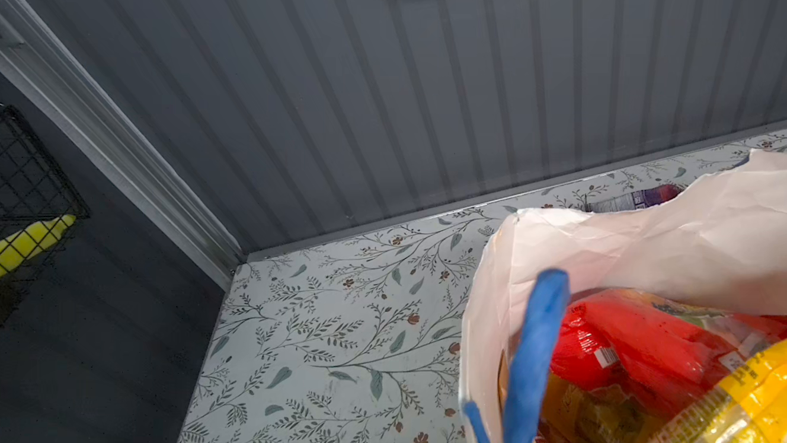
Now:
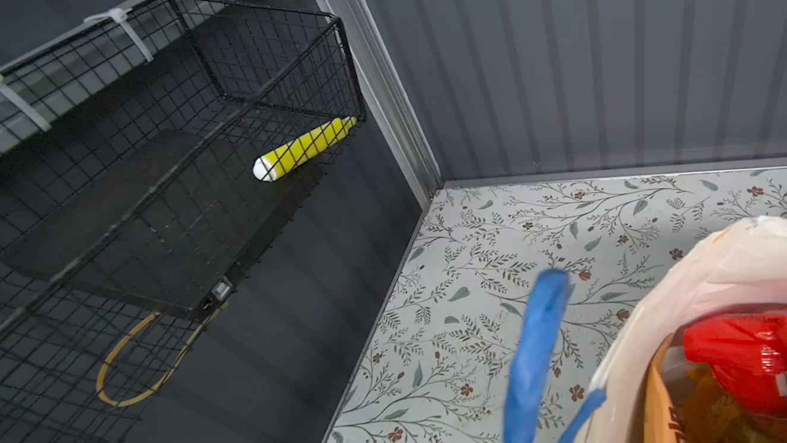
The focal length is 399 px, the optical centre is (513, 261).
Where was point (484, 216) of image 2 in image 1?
[298, 284]
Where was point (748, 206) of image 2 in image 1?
hidden
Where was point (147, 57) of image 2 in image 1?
out of view
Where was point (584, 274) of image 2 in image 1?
[412, 318]
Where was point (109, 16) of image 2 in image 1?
out of view
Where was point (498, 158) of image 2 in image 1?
[305, 218]
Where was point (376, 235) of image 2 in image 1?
[160, 337]
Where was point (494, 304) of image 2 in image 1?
[322, 376]
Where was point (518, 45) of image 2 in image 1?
[296, 105]
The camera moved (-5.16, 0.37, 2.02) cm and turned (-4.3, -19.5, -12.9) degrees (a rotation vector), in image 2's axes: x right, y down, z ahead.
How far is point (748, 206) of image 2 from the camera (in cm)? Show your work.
In image 1: hidden, so can't triangulate
Depth by eye ≈ 52.7 cm
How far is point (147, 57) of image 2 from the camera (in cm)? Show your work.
In image 1: out of view, so can't triangulate
Depth by eye ≈ 31.1 cm
